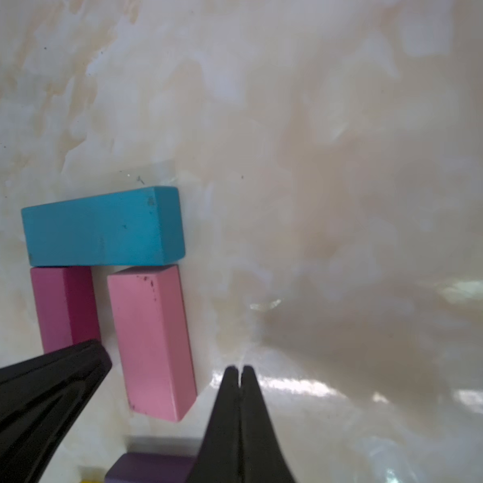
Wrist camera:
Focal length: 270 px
Input: Range to the teal block at (116, 228)?
a: 3.6 centimetres b: 11.3 centimetres c: 6.4 centimetres
Output: b
Input: How long is the pink block at (146, 292), as best you can tell?
a: 10.7 centimetres b: 6.0 centimetres
Output: b
Input: Exceeds 1 centimetre in width: the pink block at (146, 292)?
a: Yes b: No
Output: a
Input: How far into the scene is the matte purple block at (138, 467), counting from the camera?
a: 22.9 centimetres b: 4.8 centimetres c: 8.1 centimetres d: 13.6 centimetres
Output: d
